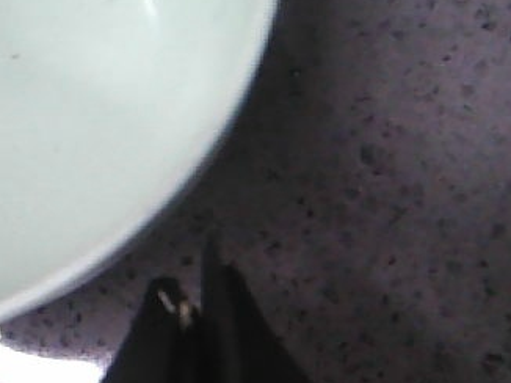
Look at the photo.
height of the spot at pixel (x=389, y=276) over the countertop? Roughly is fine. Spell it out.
zero centimetres
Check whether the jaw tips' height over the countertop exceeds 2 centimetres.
yes
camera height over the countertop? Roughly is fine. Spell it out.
sixteen centimetres
